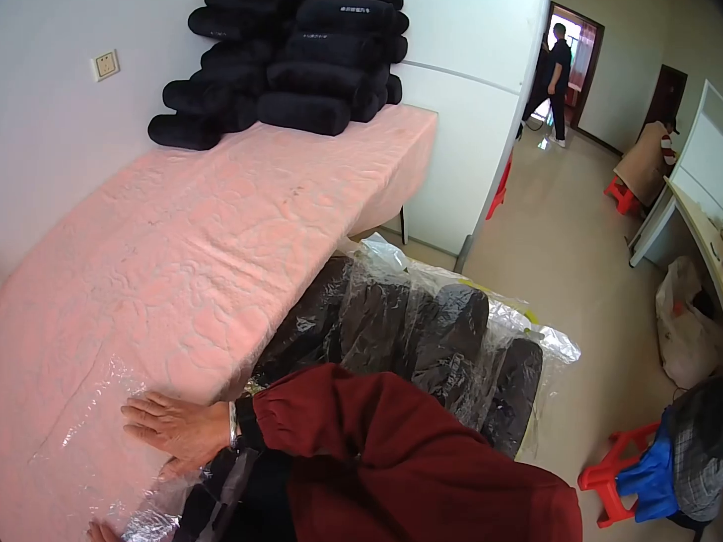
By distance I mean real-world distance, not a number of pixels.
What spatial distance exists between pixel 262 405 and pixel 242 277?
235 mm

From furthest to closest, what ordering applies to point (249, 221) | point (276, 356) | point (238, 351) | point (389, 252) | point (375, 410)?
point (389, 252) > point (249, 221) > point (276, 356) > point (238, 351) > point (375, 410)

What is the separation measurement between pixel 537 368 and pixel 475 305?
21.6 cm

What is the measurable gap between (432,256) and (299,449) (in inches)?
49.70

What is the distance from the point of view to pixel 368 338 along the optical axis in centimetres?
51.4

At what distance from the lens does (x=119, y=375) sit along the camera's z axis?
322 millimetres

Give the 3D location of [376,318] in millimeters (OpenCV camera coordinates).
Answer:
(28, 85, 540)

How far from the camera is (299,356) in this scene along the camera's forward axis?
51.6 cm

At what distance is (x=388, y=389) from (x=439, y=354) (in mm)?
205

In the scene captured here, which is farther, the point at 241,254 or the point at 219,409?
the point at 241,254

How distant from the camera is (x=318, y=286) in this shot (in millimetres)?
597

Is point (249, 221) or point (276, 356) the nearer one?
point (276, 356)

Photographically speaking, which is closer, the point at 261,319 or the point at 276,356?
the point at 261,319

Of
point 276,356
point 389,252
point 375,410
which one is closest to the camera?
point 375,410

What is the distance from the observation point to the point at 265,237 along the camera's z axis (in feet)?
1.75

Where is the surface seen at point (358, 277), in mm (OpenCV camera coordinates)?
(-7, 14, 630)

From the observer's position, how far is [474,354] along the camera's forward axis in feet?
1.68

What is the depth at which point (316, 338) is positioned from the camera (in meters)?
0.54

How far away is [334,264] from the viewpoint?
0.64 metres

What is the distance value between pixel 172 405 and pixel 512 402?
1.884 ft

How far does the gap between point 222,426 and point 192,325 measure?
0.18m

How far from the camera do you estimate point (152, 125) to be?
2.376 ft

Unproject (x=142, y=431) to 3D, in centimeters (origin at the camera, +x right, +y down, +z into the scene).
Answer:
(-27.9, 20.7, 27.6)
